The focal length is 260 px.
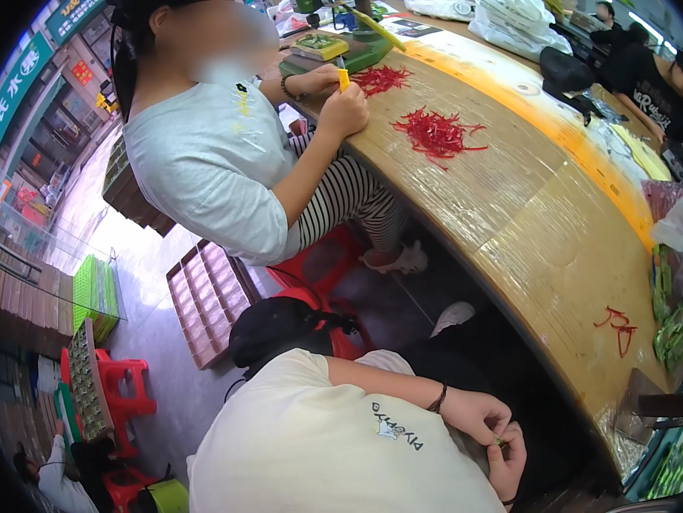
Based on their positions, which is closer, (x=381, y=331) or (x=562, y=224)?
(x=562, y=224)

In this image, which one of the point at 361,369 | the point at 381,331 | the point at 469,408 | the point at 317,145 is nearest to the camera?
the point at 469,408

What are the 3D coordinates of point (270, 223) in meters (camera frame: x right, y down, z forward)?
(-0.120, -0.056, 0.436)

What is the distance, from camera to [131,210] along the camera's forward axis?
2.262ft

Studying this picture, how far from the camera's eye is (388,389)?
1.017 feet

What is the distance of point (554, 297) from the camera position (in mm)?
261

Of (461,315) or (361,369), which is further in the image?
(461,315)

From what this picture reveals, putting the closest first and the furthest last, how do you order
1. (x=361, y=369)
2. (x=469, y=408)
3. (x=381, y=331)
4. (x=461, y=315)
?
(x=469, y=408)
(x=361, y=369)
(x=461, y=315)
(x=381, y=331)

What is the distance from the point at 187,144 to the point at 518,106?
603 millimetres

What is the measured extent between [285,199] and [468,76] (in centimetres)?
50.1

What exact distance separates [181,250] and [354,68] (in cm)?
162.9

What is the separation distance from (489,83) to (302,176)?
0.472 meters

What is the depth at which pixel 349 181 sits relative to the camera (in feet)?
2.058

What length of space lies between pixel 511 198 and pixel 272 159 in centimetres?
40.7

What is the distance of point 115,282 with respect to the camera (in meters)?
1.789

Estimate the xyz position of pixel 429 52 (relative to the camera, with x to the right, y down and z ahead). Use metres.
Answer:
(0.221, -0.545, 0.513)

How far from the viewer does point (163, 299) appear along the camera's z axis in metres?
1.460

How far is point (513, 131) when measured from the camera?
1.209 ft

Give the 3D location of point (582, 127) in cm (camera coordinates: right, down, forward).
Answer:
(52.1, -29.7, 33.8)

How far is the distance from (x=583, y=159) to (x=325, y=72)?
0.530m

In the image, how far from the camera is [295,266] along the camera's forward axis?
879 millimetres

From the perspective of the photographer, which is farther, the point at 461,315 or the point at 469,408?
the point at 461,315

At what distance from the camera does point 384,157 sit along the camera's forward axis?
40.4cm
